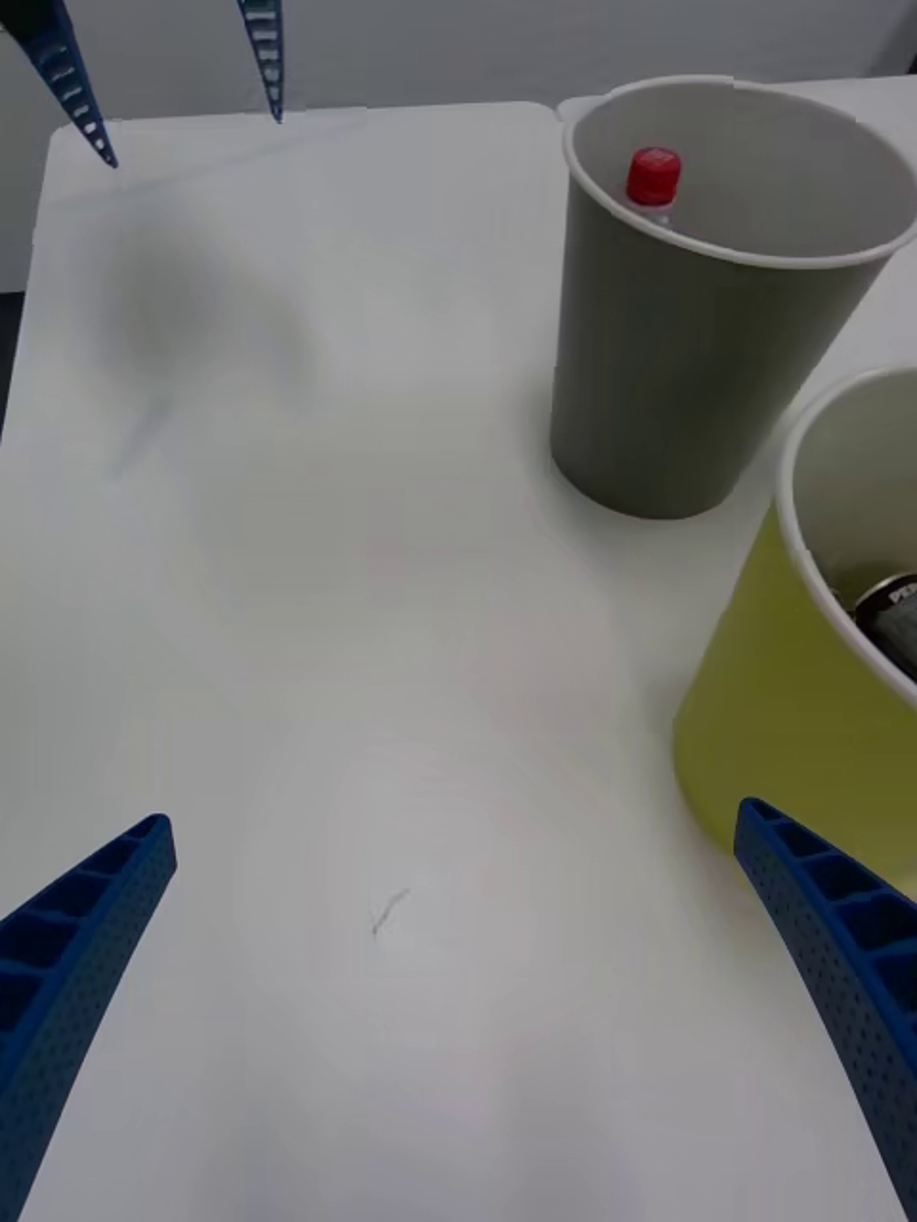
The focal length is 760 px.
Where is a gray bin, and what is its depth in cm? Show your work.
Position in the image: (669, 384)
Opposite edges: (727, 494), (742, 82)
Size in pixels = √((742 - 727)² + (494 - 82)²) = 412 px
Physical size ≈ 26.6 cm
Depth = focal length × physical size / size in pixels = 760 × 26.6 / 412 = 49.1 cm
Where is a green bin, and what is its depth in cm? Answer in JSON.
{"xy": [767, 705], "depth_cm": 32.1}
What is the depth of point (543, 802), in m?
0.444
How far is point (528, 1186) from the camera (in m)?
0.343
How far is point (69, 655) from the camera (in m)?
0.460
